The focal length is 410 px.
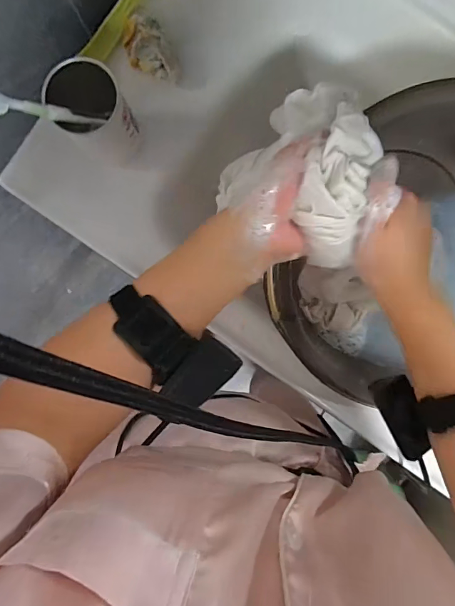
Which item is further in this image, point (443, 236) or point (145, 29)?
point (443, 236)

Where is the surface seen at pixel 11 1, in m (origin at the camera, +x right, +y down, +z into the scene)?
(-0.306, -0.426, 0.578)

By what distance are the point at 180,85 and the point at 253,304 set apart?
296 mm

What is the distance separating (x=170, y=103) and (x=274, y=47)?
158mm

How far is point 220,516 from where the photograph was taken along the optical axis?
0.717 feet

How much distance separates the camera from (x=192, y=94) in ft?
1.742

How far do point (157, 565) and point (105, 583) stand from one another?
0.080 ft

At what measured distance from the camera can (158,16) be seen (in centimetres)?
50.5

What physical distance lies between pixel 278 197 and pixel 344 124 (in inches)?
3.16

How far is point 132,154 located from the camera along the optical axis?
1.702 ft

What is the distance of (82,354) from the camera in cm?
30.1

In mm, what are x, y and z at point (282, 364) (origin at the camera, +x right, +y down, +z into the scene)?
(72, 80, 531)

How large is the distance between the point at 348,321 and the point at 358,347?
0.040 meters

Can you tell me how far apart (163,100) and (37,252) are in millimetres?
667

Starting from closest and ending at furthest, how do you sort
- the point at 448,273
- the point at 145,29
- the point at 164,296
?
the point at 164,296 → the point at 145,29 → the point at 448,273

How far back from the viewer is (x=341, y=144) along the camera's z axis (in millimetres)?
318

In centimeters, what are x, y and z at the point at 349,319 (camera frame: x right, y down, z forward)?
(16.8, 2.2, 56.5)

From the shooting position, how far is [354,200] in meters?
0.318

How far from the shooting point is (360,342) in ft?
1.872

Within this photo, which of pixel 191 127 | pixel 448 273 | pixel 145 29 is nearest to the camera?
pixel 145 29

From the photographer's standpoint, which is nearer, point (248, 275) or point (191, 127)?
point (248, 275)

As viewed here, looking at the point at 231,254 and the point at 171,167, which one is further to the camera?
the point at 171,167

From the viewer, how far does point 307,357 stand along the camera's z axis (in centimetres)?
47.8
